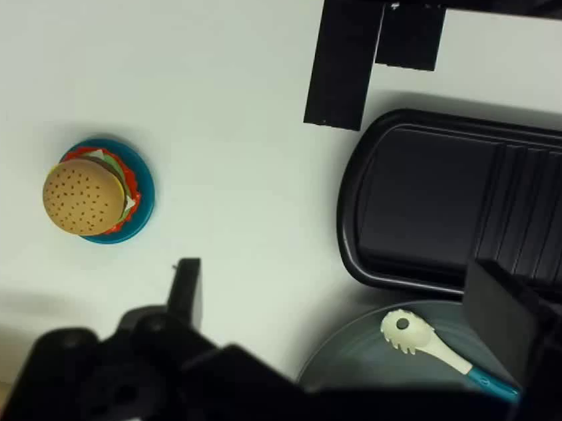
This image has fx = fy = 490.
**Question:** If you counted objects on each side of the photo's vertical midline, which side's count, right or left, would leave out the blue plate near [118, 149]?
**Answer:** Right

**Question:** Suppose the left side of the image were blacked out. Would the toy burger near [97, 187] be hidden?
**Answer:** Yes

**Question:** To slide the toy burger to the horizontal centre of the photo, which way should it move, left or right?
**Answer:** Right

